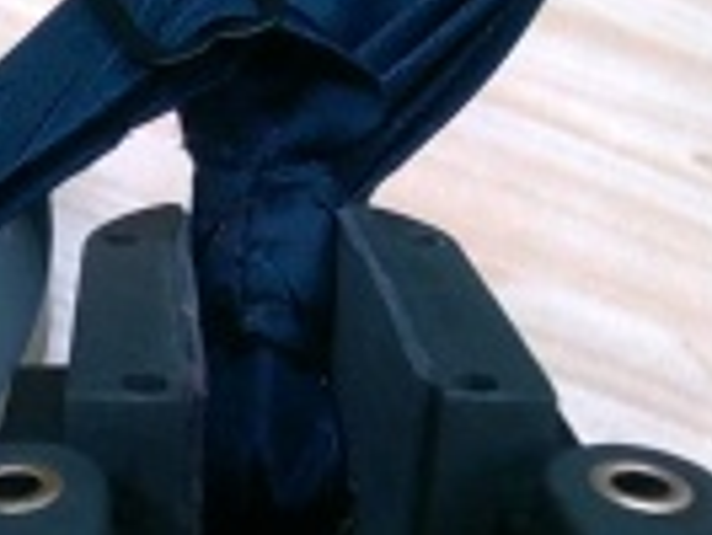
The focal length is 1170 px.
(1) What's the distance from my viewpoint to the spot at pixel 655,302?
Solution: 298mm
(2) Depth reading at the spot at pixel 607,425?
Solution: 274mm
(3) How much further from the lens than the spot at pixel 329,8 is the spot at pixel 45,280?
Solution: 141mm
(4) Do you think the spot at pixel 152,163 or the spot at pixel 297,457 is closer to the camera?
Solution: the spot at pixel 297,457
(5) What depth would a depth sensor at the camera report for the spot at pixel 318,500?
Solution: 95mm
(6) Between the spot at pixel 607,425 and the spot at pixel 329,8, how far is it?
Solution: 186mm
